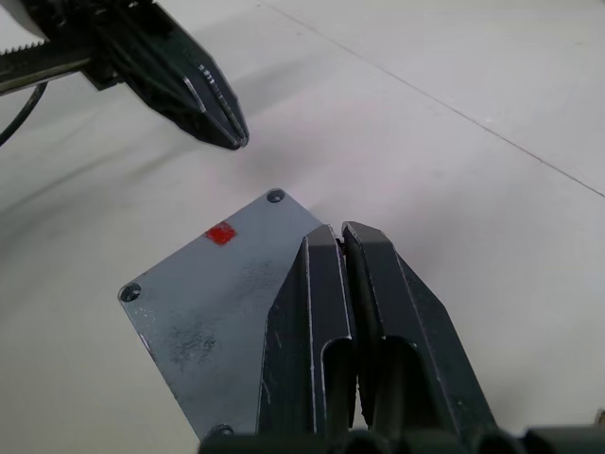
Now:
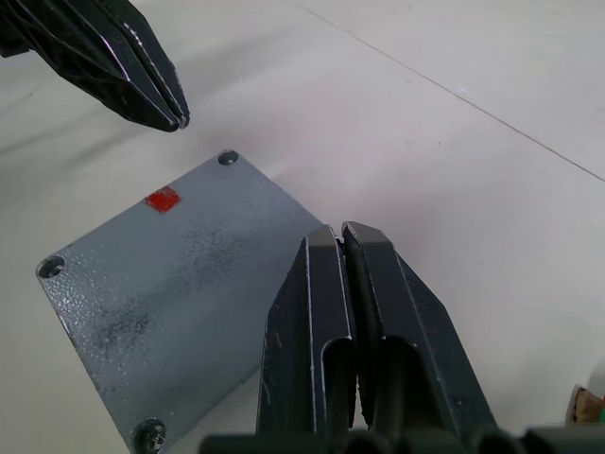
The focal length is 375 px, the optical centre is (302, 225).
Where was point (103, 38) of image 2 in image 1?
[185, 78]
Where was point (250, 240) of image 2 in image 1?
hidden
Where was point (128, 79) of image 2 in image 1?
[204, 110]
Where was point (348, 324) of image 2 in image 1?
on the gripper
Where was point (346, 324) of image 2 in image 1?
on the gripper
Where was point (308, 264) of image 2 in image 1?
on the gripper
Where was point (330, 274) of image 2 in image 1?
on the gripper
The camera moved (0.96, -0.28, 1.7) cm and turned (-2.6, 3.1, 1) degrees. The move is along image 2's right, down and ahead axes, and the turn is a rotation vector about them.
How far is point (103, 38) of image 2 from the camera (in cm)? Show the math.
In image 1: (185, 78)
Lens distortion: small
With the camera's turn undone = (185, 78) rotated by (2.6, -3.1, -1) degrees = (157, 57)
Parallax in x = 157 - 103 = 54 px
Pixels from centre = 157 - 302 = -145 px
Depth = (focal length × move right - pixels from centre × move ahead) / parallax = (375 × 0.96 - (-145) × 1.7) / 54 = (360 - (-246.5)) / 54 = 606.5 / 54 = 11.2 cm
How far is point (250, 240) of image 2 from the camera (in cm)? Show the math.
In image 1: hidden, so can't triangulate
Estimated depth ≈ 12.2 cm
